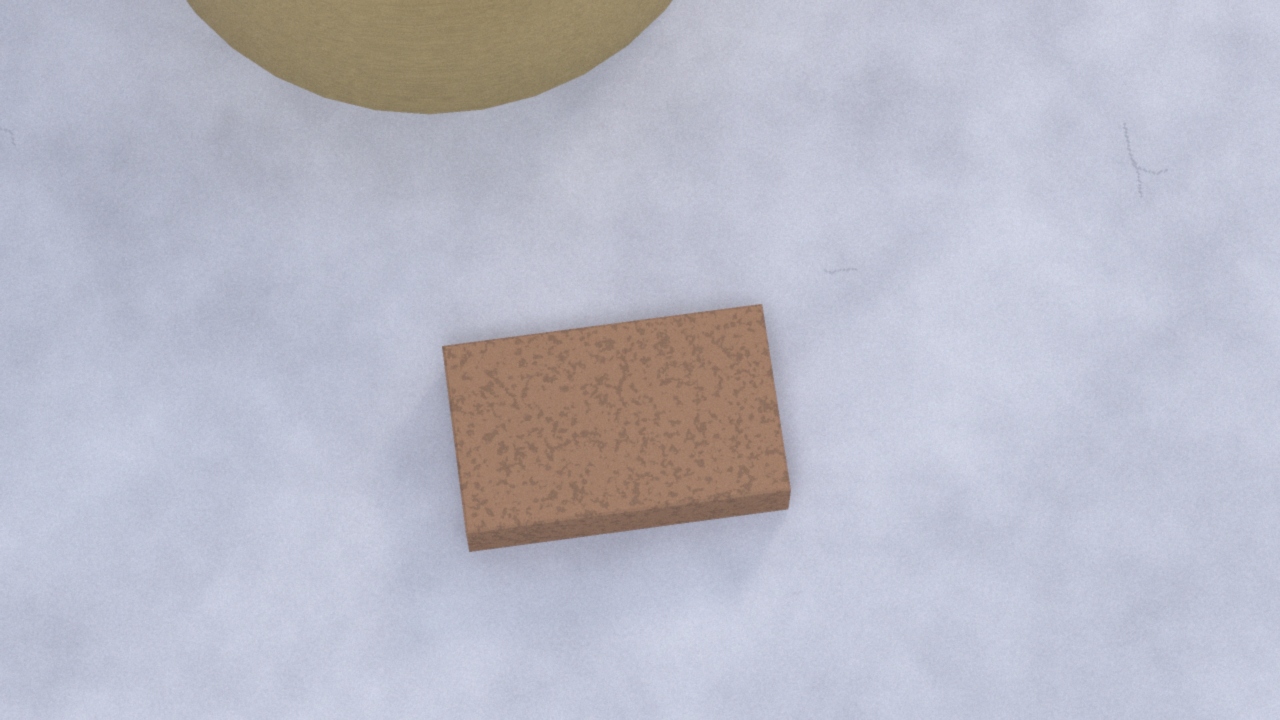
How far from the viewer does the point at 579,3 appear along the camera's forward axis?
115.9cm

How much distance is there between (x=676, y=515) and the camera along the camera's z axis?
1.17m

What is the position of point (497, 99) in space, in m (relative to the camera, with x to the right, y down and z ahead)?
(-0.045, -0.081, 1.211)

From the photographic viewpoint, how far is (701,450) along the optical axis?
115.9 centimetres

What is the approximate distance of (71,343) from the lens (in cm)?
119.5

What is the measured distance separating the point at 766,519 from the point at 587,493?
0.194 ft

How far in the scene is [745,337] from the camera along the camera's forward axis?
1.17 m

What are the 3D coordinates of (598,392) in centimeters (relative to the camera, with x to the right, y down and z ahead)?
(-1.2, 1.0, 116.5)

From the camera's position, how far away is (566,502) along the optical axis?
1155 mm

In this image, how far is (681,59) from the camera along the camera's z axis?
122.2cm

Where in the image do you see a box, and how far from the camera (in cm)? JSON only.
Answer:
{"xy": [616, 427], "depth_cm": 116.1}

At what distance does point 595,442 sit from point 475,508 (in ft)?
0.14

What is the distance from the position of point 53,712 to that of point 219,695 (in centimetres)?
5.0

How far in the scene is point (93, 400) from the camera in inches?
46.82

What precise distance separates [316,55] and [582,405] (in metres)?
0.14
